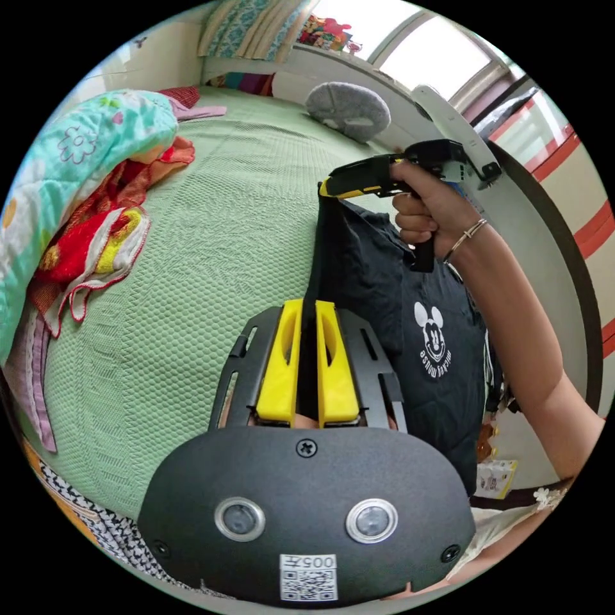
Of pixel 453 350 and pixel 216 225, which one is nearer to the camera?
pixel 216 225

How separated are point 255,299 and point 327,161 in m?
0.485

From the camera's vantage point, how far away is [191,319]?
175 mm

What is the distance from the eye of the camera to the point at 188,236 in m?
0.203

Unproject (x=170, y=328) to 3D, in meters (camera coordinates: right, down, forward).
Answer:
(-0.154, 0.018, 0.163)

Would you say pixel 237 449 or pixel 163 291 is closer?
pixel 237 449

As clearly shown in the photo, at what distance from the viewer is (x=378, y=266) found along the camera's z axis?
1.031 ft

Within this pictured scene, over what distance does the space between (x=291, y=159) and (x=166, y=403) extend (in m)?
0.538

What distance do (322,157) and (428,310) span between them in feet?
1.664

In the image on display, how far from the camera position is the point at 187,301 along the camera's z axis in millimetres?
179

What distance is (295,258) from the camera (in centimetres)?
25.0

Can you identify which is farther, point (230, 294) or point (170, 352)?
point (230, 294)

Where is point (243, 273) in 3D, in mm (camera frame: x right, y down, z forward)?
(-83, -49, 215)

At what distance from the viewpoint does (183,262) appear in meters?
0.190

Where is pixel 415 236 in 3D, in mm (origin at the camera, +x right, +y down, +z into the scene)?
(126, -91, 185)

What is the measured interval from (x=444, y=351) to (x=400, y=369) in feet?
0.588

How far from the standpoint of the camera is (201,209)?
22.5cm

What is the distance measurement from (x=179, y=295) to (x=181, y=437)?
0.533 ft

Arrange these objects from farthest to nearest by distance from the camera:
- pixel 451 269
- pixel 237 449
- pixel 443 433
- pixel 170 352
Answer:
pixel 451 269 > pixel 443 433 > pixel 170 352 > pixel 237 449

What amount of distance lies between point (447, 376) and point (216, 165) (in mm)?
681

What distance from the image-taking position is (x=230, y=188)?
25.9 cm

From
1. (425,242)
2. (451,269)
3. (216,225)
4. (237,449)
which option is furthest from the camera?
(451,269)

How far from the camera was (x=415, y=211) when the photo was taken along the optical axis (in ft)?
0.541
